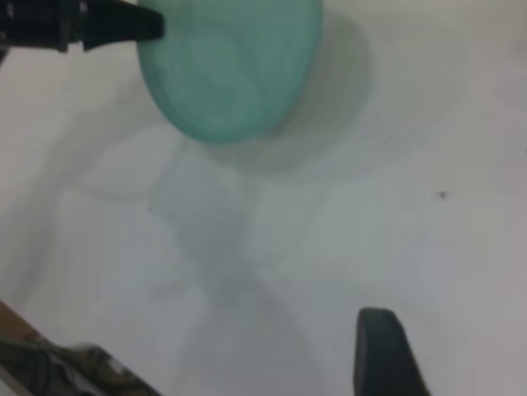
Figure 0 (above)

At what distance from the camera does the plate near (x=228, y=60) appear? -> approx. 48.5 cm
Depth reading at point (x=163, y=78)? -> approx. 50.7 cm
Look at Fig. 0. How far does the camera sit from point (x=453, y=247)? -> approx. 41.2 cm
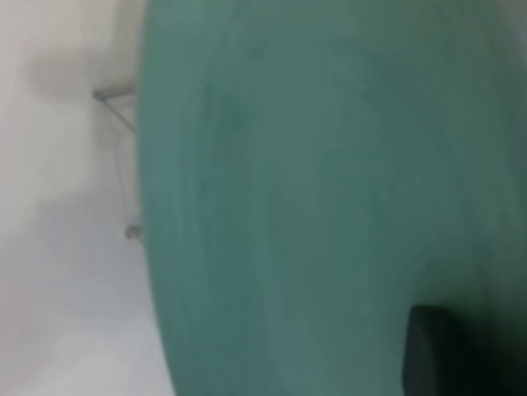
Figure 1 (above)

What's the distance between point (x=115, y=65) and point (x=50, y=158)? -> approx. 6.6 cm
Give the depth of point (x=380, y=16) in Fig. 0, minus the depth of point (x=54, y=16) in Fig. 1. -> 22.8 cm
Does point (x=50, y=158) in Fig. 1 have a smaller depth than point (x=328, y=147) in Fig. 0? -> yes
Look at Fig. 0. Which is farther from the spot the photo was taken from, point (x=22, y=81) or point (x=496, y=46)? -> point (x=22, y=81)
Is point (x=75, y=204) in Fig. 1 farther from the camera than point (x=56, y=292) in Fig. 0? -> no
